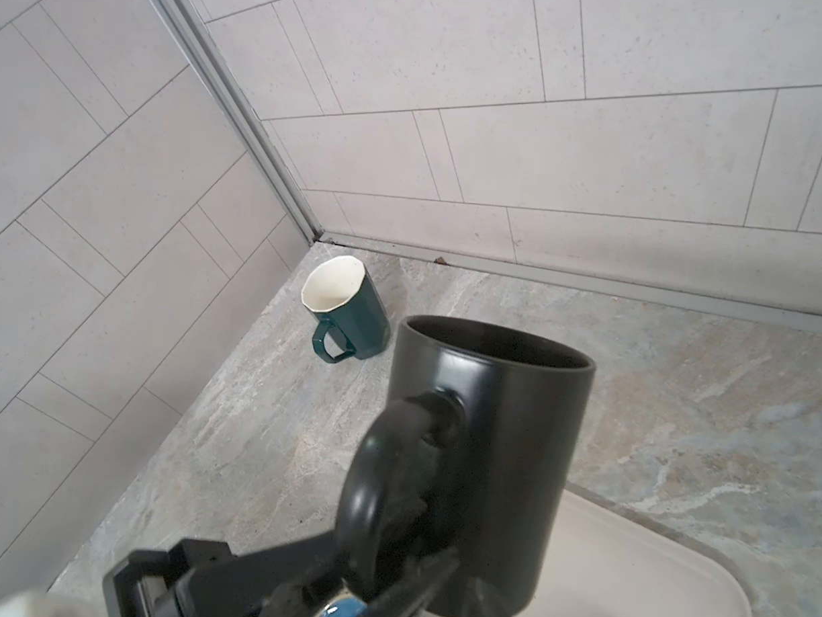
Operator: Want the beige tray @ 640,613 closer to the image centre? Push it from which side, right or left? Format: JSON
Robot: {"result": "right"}
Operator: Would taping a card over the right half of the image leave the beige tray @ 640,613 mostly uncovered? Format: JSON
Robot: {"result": "no"}
